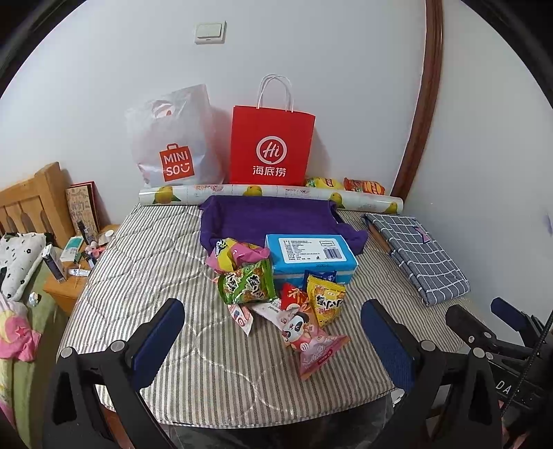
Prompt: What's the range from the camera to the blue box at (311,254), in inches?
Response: Close to 14 inches.

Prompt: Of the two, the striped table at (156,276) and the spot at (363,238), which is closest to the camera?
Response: I'd say the striped table at (156,276).

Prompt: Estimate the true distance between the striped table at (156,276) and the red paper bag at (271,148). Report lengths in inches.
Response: 17 inches or so.

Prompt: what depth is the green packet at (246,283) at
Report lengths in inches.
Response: It's roughly 11 inches from the lens.

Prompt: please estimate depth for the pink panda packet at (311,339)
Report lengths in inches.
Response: The camera is 9 inches from the pink panda packet at (311,339).

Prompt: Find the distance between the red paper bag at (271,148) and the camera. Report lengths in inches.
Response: That's 22 inches.

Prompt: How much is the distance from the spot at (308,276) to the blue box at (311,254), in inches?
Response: Roughly 2 inches in a straight line.

